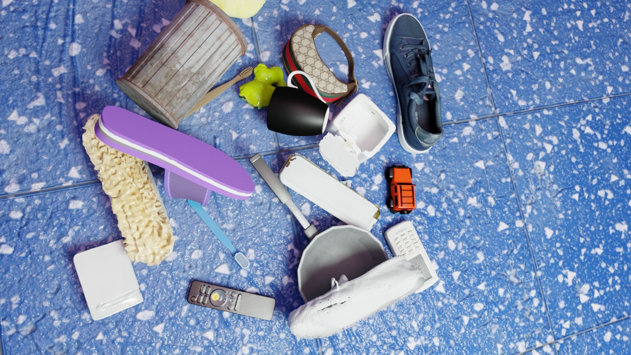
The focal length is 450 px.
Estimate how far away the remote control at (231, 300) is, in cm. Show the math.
Edges: (189, 291), (273, 310)
Real size parallel to the image plane ≈ 15.2 cm
Size in the image = √((273 − 189)² + (310 − 291)²) = 86 px
Depth = focal length × real size ÷ size in the image = 450 × 15.2 ÷ 86 = 79.5 cm
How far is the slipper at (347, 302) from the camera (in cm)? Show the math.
Edges: (290, 330), (412, 264)
Real size parallel to the image plane ≈ 23.9 cm
Size in the image = √((412 − 290)² + (330 − 264)²) = 139 px
Depth = focal length × real size ÷ size in the image = 450 × 23.9 ÷ 139 = 77.4 cm
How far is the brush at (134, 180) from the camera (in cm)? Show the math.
Edges: (98, 114), (158, 264)
Real size parallel to the image plane ≈ 27.3 cm
Size in the image = √((158 − 98)² + (264 − 114)²) = 162 px
Depth = focal length × real size ÷ size in the image = 450 × 27.3 ÷ 162 = 75.8 cm
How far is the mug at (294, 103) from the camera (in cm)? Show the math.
Edges: (297, 70), (297, 135)
Real size parallel to the image plane ≈ 12.0 cm
Size in the image = 135 − 70 = 65 px
Depth = focal length × real size ÷ size in the image = 450 × 12.0 ÷ 65 = 83.1 cm
